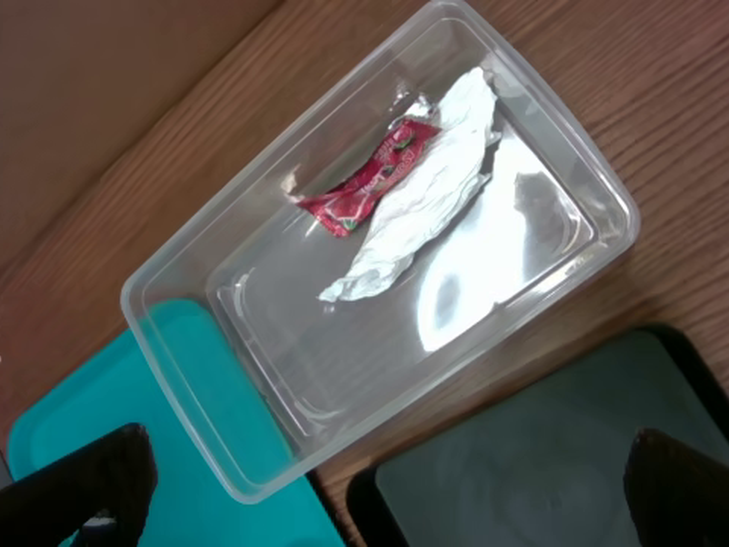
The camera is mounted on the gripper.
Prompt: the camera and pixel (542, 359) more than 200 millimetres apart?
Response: yep

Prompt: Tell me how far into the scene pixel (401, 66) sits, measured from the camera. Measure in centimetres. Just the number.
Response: 32.6

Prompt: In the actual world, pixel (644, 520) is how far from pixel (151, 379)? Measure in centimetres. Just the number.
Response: 48.8

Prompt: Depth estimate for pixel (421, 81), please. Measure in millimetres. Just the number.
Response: 365

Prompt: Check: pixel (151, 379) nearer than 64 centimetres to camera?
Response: yep

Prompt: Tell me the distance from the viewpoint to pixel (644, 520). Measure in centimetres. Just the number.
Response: 8.6

